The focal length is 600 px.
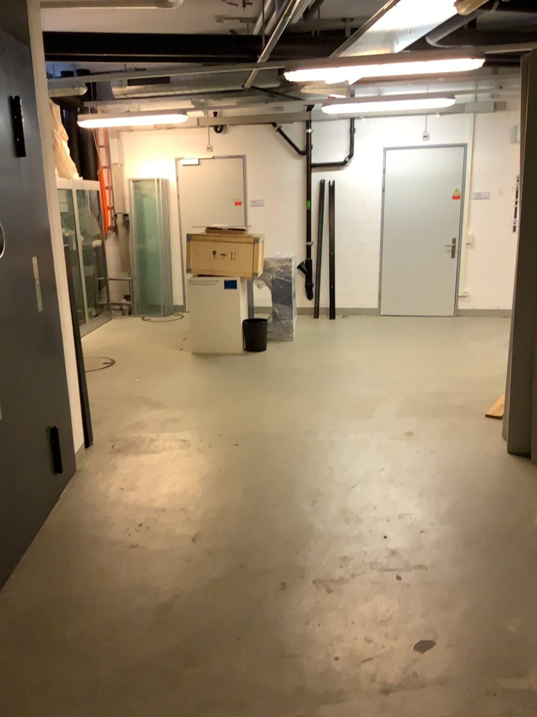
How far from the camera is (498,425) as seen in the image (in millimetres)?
4500

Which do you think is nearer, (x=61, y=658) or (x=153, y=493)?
(x=61, y=658)

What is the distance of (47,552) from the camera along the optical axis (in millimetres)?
2984

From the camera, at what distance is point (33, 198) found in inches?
120

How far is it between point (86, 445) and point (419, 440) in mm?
2356

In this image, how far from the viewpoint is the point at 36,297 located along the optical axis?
123 inches

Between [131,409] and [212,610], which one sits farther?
[131,409]

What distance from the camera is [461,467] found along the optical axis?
3.81 meters

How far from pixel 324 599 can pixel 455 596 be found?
57 cm

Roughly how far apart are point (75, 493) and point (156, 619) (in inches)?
52.6

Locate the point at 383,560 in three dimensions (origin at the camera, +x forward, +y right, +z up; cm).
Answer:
(287, 56, -101)

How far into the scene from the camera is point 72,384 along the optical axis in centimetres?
384

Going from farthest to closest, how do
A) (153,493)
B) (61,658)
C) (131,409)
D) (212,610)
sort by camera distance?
(131,409) > (153,493) > (212,610) > (61,658)

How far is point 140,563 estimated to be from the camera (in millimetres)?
2889

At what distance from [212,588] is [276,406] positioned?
2.33 meters

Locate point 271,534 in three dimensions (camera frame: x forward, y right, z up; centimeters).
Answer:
(311, 2, -96)

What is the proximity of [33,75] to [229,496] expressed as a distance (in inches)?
101

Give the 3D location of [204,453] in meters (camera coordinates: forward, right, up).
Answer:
(4.11, -0.44, -0.71)

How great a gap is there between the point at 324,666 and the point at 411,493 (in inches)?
58.3

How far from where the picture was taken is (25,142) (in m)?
2.98

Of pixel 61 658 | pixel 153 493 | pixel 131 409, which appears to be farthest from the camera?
pixel 131 409

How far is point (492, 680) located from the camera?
2.14 m

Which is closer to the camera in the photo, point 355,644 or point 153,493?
point 355,644
